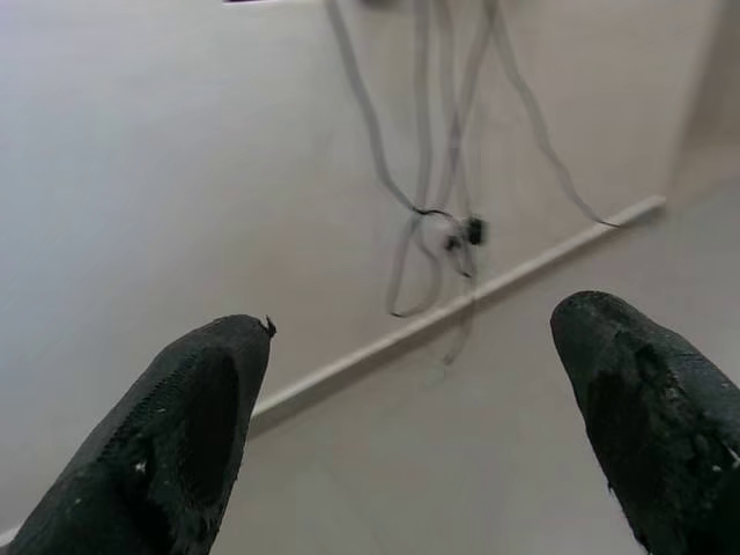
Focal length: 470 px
- Less than 100 inches from the camera: is that where point (x=411, y=312) is?
= Yep.
- Less than 80 inches from the camera: is that where point (x=431, y=110) is?
= Yep.
- Less than 80 inches from the camera: is that where point (x=362, y=357) is?
= Yep.
- Less than 80 inches from the camera: is that where point (x=468, y=112) is?
= Yep.
- Less than 110 inches from the camera: is that where point (x=422, y=296) is?
= Yep.
- Less than 70 inches from the camera: is that where point (x=448, y=169) is?
= Yep.
